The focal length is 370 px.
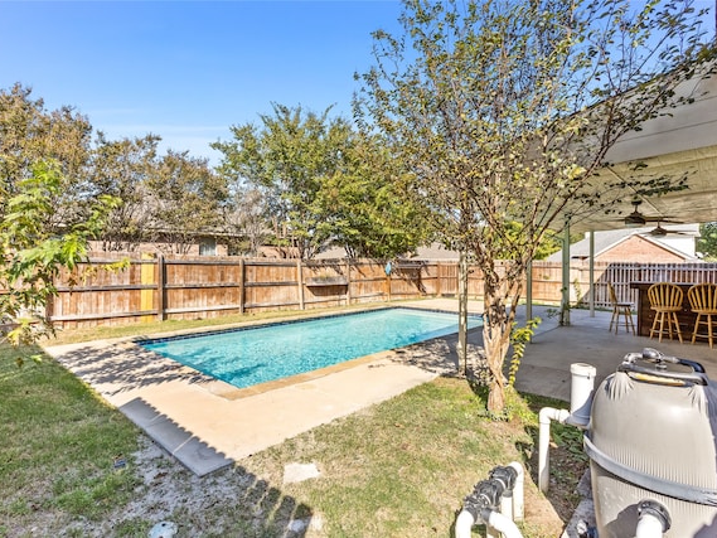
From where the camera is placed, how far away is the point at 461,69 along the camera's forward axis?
10.6ft

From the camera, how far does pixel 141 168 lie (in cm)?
1228

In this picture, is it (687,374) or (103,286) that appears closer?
(687,374)

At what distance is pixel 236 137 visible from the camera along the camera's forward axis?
1382 centimetres

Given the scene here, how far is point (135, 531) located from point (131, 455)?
0.98 metres

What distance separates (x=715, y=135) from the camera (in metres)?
3.60

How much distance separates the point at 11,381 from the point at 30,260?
3563 millimetres

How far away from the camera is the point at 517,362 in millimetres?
3532

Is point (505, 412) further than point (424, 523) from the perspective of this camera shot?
Yes

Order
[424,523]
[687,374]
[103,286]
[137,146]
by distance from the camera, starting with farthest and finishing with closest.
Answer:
[137,146] → [103,286] → [424,523] → [687,374]

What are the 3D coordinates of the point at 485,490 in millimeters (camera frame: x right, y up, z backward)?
(612, -1073, -1831)

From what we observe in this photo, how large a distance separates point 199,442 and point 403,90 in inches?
142

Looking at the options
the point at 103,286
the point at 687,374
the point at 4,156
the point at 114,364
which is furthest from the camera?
the point at 103,286

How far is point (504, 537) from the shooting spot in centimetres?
158

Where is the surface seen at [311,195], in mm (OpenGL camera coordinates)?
(-1770, 2741, -13944)

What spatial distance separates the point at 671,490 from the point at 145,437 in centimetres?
352

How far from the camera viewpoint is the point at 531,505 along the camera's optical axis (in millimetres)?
2372

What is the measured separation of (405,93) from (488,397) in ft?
10.1

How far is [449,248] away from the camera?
13.3 ft

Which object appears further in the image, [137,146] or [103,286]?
[137,146]

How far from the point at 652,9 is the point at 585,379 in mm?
2675

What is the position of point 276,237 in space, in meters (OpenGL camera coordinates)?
(-3.24, 1.24, -14.55)

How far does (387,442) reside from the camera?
3.09 m
